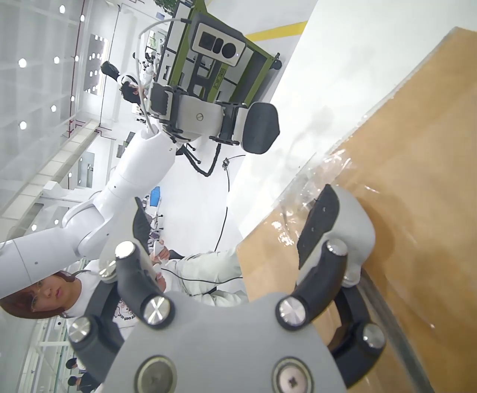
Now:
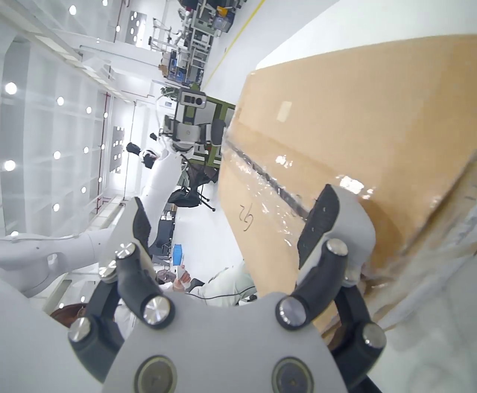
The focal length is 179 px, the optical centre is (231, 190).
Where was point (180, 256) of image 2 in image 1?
[157, 198]
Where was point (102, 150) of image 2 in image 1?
[76, 63]
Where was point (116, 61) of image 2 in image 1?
out of view
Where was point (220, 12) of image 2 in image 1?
out of view
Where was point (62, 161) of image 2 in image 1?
[28, 71]
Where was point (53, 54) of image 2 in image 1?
out of view
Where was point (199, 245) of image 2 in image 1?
[179, 193]
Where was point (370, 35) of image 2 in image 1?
out of view
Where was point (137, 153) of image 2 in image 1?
[114, 77]
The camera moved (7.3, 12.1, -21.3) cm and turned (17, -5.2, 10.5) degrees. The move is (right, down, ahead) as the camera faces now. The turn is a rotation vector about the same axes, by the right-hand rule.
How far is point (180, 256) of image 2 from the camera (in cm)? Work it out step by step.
In image 1: (157, 198)
Lens distortion: small
Without the rotation = (157, 198) rotated by (-17, 5.2, -10.5) degrees = (179, 265)
Disparity in y = 265 - 256 = 9 px, too small to triangulate
Depth ~ 449.2 cm
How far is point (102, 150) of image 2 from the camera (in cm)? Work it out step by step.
In image 1: (76, 63)
Lens distortion: too large to triangulate
Depth ~ 605.8 cm
